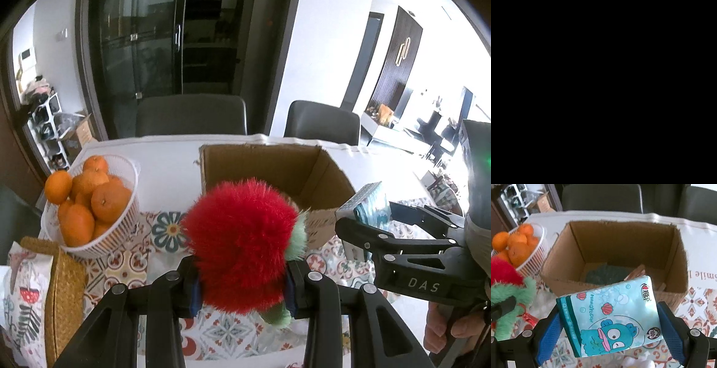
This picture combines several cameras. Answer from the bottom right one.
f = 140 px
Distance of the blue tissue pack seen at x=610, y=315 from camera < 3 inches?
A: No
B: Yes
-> A: No
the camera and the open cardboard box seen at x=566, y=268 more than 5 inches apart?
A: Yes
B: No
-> A: Yes
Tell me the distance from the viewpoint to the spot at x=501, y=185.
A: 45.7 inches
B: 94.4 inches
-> A: 45.7 inches
